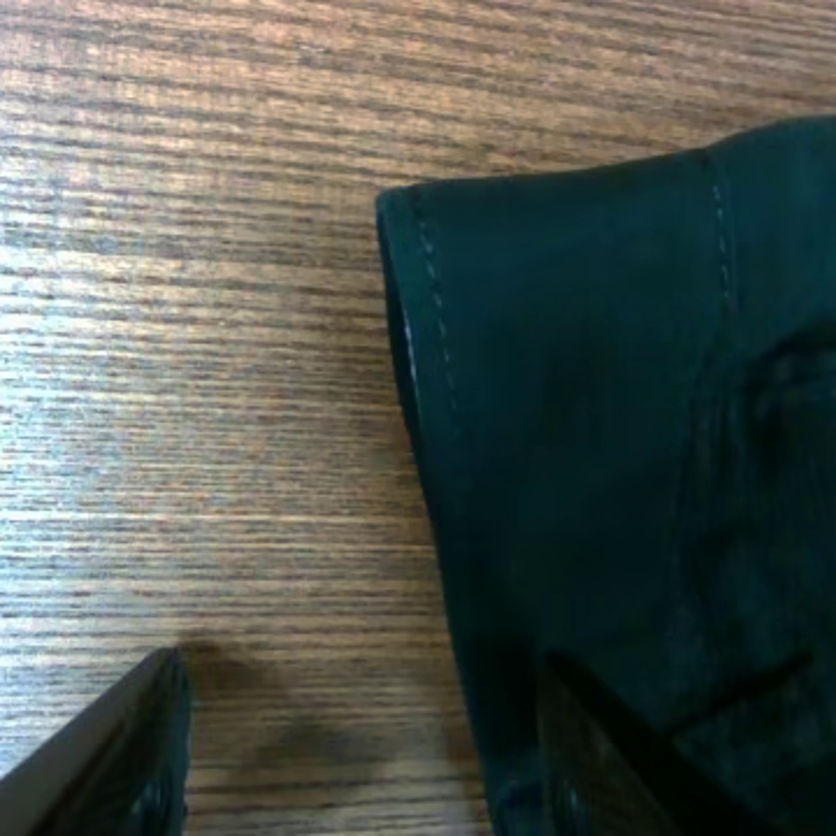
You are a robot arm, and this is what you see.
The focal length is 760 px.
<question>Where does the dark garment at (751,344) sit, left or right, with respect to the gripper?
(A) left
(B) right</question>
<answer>B</answer>
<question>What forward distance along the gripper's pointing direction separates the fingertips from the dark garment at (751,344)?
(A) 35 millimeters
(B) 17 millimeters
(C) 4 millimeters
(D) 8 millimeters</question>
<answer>A</answer>
